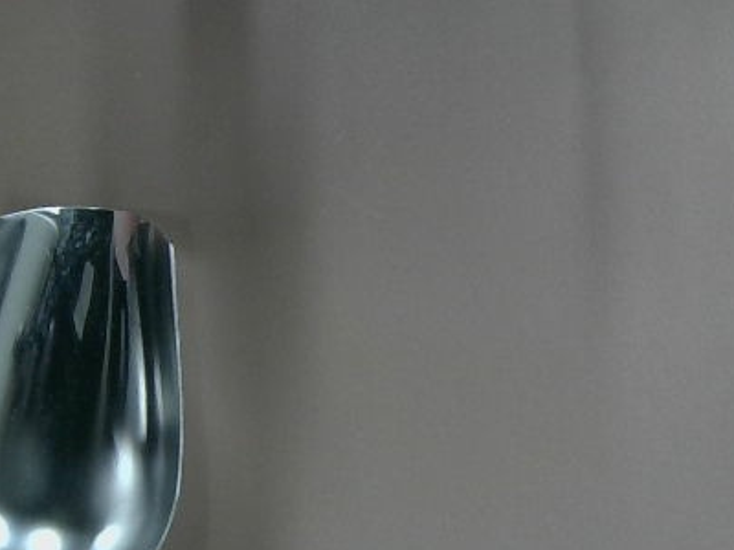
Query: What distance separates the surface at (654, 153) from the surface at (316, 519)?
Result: 19.2 centimetres
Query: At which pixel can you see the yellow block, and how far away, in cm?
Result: I'd need a view that shows the yellow block, and this one doesn't.
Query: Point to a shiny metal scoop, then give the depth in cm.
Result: (33, 422), 28.3 centimetres
